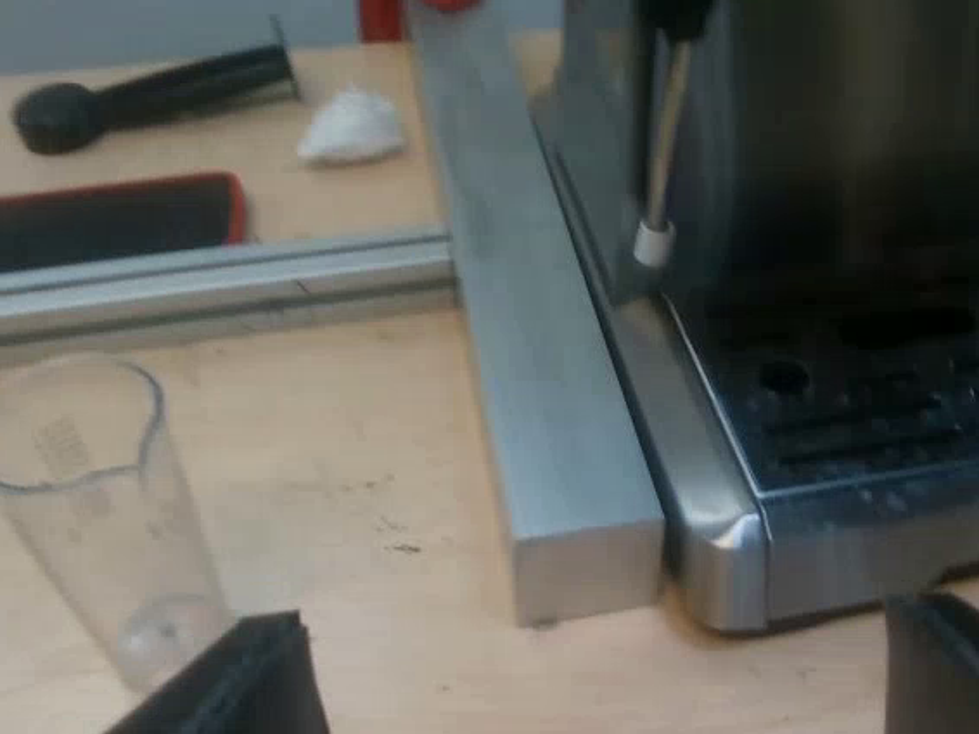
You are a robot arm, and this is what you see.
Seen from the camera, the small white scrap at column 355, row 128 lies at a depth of 567 mm.
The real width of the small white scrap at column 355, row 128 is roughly 48 mm.
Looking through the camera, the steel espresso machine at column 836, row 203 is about 413 mm away.
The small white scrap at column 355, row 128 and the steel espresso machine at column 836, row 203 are 278 mm apart.
